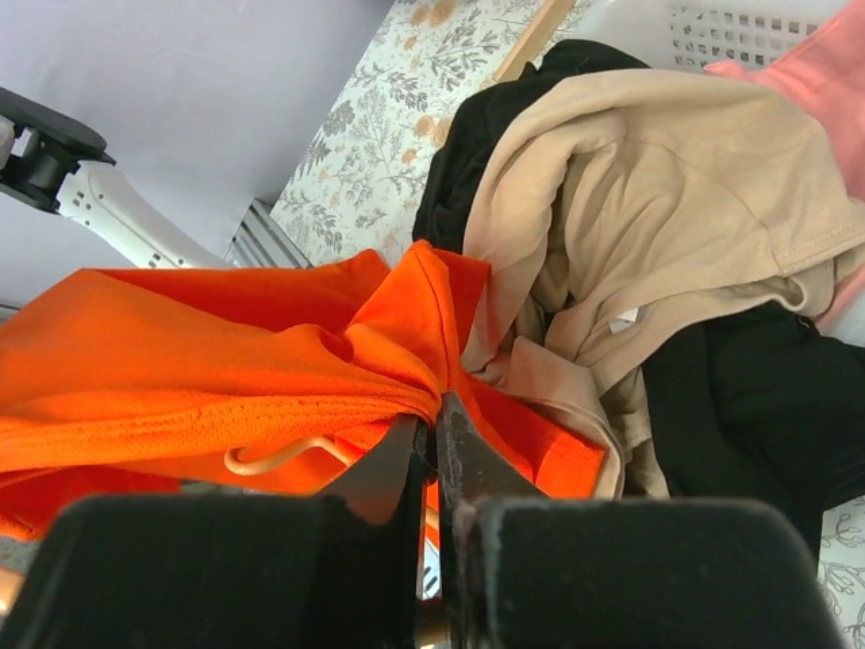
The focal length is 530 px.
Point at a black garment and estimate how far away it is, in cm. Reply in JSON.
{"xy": [484, 115], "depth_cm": 38.4}
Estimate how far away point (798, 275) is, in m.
0.256
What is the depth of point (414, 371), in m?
0.143
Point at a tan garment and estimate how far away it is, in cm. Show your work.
Position in the image: (680, 196)
Opposite edges: (541, 402), (758, 85)
Size in the image = sqrt((758 - 541)**2 + (402 - 85)**2) = 384 px
Real size ~ 20.8 cm
Distance = focal length * real size / size in the image = 530 * 20.8 / 384 = 28.7 cm
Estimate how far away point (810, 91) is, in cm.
32.1
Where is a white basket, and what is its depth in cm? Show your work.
Position in the image: (683, 34)
Opposite edges: (572, 35), (806, 35)
Size in the image = 806 - 572 = 234 px
Real size ~ 15.0 cm
Distance = focal length * real size / size in the image = 530 * 15.0 / 234 = 34.0 cm
